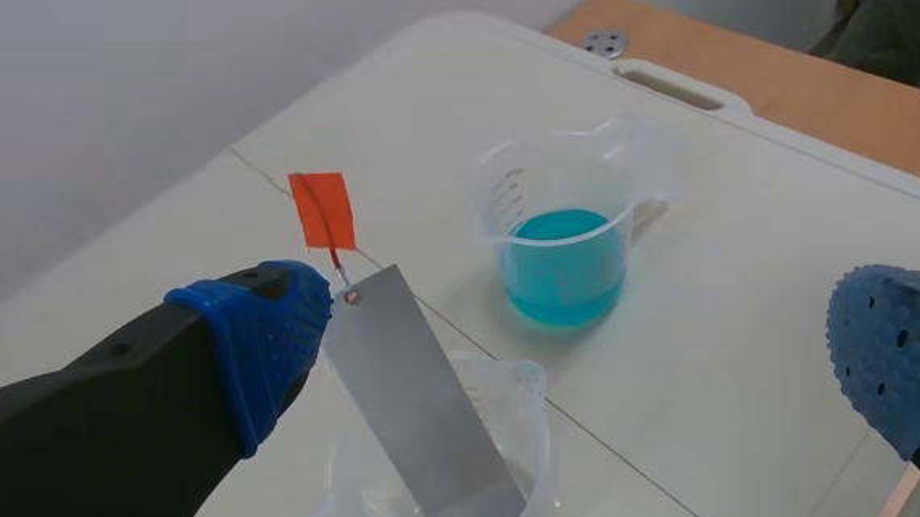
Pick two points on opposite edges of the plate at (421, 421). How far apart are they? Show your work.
True span ≈ 4.4 cm
Edges: (378, 439), (465, 391)
Apparent span = √((465 - 378)² + (439 - 391)²) = 99 px
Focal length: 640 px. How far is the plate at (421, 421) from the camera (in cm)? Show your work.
Depth = focal length × true span / apparent span = 640 × 4.4 / 99 = 28.4 cm
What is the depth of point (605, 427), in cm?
34.2
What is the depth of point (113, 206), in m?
0.643
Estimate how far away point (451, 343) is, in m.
0.396
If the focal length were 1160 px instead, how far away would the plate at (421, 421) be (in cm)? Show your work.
Depth = focal length × true span / apparent span = 1160 × 4.4 / 99 = 51.6 cm
